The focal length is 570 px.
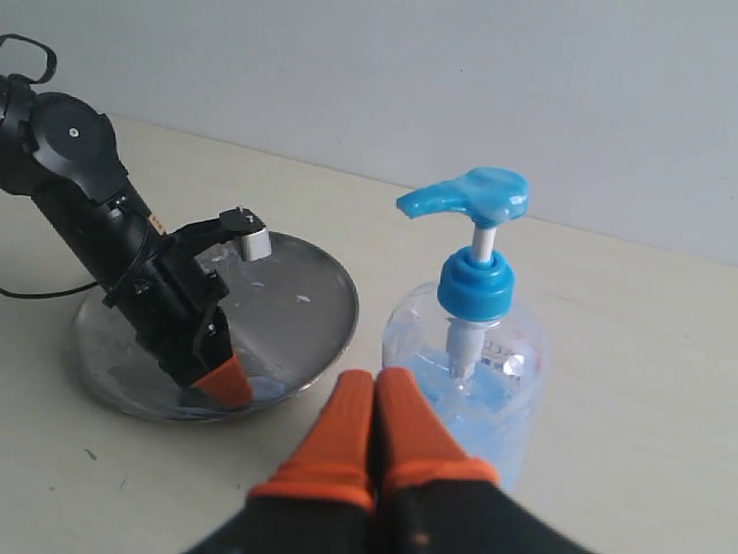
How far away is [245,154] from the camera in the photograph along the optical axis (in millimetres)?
823

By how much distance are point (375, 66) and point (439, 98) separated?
0.286ft

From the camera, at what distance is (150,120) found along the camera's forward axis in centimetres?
88.9

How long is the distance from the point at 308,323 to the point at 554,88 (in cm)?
36.0

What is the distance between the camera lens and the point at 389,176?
0.767m

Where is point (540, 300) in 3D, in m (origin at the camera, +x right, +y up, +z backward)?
(0.178, -0.046, -0.587)

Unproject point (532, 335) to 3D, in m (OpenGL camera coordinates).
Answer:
(0.083, -0.040, -0.287)

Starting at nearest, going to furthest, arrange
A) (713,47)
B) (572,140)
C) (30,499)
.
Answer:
(30,499), (713,47), (572,140)

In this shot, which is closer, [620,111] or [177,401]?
[177,401]

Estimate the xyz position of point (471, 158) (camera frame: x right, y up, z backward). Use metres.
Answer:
(0.127, 0.119, -0.701)

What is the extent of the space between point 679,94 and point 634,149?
70 mm

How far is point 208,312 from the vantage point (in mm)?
414

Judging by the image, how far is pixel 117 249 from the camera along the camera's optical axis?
1.252ft

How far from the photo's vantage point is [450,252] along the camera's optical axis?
2.140ft

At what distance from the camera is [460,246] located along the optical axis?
2.176ft

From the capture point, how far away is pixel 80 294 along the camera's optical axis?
1.876ft

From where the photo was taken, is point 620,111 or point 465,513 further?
point 620,111

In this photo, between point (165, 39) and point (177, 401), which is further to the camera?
point (165, 39)

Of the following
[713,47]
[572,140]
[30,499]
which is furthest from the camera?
[572,140]

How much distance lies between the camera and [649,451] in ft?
1.465

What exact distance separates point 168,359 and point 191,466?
0.082m

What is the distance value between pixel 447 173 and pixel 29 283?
1.599ft

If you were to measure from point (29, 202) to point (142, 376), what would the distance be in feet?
1.143
